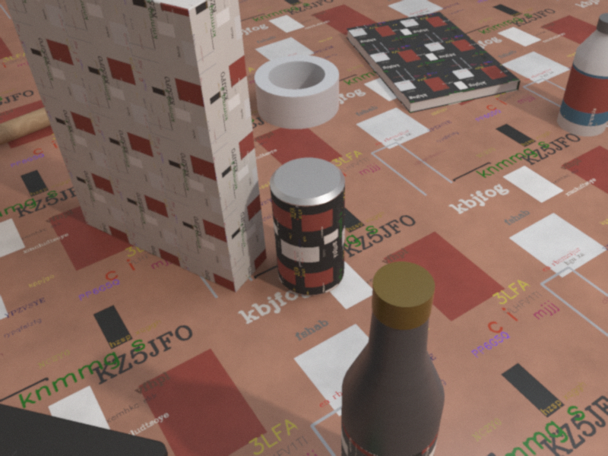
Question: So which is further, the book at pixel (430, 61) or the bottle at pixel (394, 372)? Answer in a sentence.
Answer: Depth comparison of the book at pixel (430, 61) and the bottle at pixel (394, 372): the farther is the book.

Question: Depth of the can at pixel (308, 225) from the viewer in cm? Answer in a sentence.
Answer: In this image, the depth of the can at pixel (308, 225) is roughly 54.1 cm.

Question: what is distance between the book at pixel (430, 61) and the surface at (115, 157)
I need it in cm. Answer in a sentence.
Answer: The book at pixel (430, 61) and the surface at (115, 157) are 51.5 cm apart.

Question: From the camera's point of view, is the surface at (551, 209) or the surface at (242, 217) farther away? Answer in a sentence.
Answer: Comparing how far the surface at (242, 217) and the surface at (551, 209) are from the camera, the farther is the surface at (551, 209).

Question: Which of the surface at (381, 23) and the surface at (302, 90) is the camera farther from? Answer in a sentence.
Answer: Between the surface at (381, 23) and the surface at (302, 90), the greater distance from the camera belongs to the surface at (381, 23).

